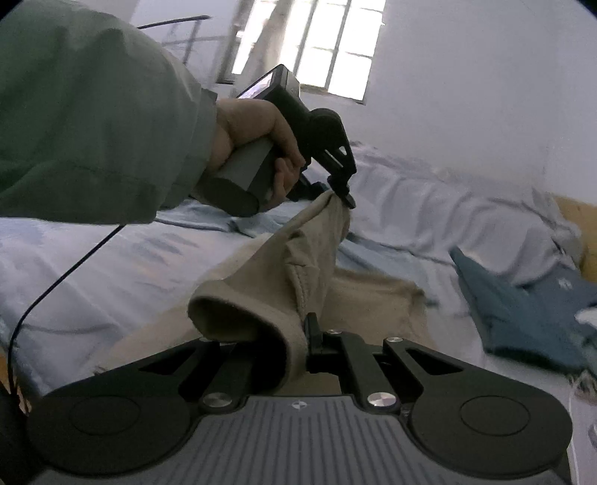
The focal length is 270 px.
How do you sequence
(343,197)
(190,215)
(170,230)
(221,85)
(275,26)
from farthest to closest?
(221,85) > (275,26) > (190,215) > (170,230) > (343,197)

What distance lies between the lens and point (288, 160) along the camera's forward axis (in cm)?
23.5

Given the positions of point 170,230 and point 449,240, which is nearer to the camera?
point 170,230

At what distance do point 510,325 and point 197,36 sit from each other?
213.0cm

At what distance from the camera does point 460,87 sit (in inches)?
43.69

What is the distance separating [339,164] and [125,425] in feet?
0.97

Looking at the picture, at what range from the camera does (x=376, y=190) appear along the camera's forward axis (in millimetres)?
928

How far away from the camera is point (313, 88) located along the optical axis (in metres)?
1.41

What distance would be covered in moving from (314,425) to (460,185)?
1.20 metres

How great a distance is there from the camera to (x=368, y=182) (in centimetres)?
94.7

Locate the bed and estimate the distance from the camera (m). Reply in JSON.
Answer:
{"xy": [93, 261], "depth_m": 0.300}

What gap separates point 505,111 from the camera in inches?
41.68

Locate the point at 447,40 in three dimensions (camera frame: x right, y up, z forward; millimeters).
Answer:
(824, 1169, 1037)

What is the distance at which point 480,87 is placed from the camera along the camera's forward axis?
1071 mm

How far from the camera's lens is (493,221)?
0.79 m

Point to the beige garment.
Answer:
(313, 257)

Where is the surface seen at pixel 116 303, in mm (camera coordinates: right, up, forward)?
(-197, -55, 255)

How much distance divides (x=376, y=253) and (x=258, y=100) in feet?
1.56

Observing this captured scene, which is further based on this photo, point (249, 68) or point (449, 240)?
point (249, 68)
